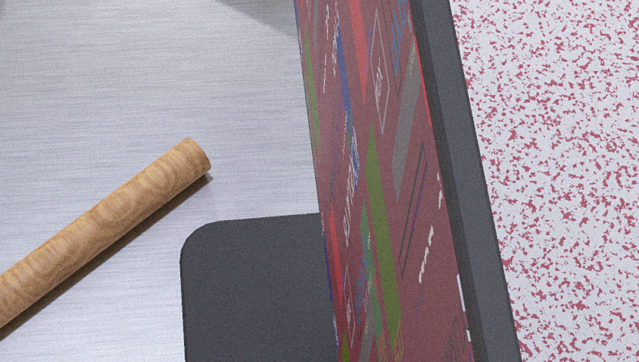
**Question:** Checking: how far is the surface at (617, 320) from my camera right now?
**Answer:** about 708 millimeters

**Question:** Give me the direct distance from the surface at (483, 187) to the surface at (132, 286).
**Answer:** about 480 millimeters

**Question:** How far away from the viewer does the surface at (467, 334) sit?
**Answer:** about 249 millimeters

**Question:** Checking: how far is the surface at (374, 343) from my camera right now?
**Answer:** about 421 millimeters

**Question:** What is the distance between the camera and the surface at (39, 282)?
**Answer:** about 685 millimeters

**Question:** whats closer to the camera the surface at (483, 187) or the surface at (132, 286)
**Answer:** the surface at (483, 187)

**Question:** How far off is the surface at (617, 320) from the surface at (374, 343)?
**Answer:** about 329 millimeters

